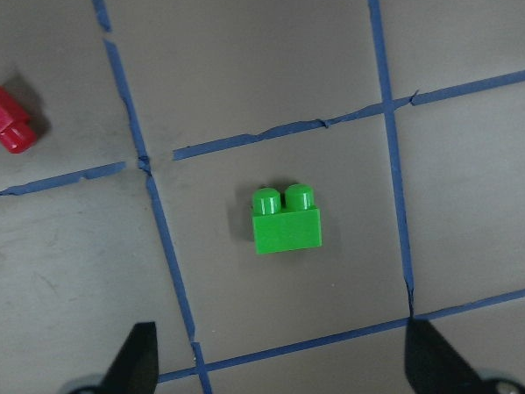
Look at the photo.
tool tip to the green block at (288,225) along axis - 21.7 cm
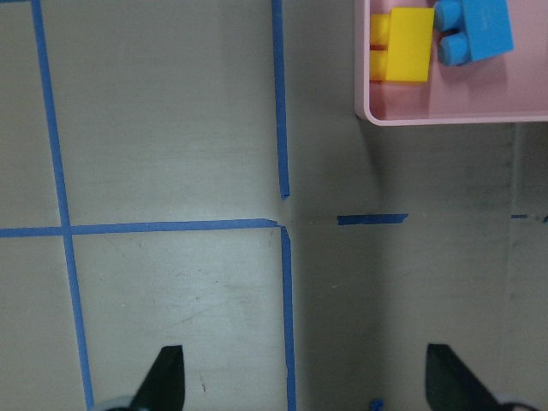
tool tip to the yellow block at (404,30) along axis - 22.3 cm
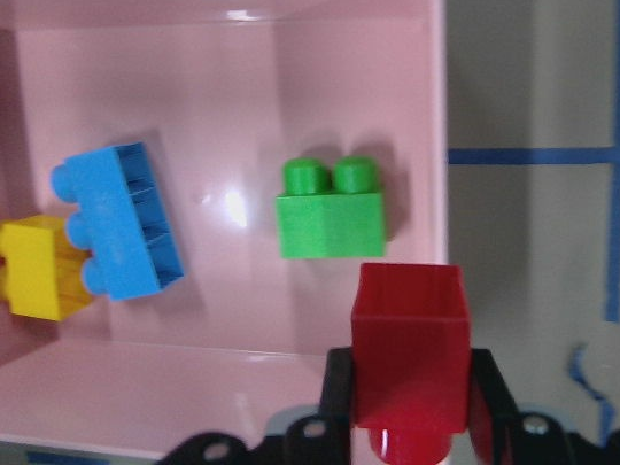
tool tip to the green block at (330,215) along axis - 14.2 cm
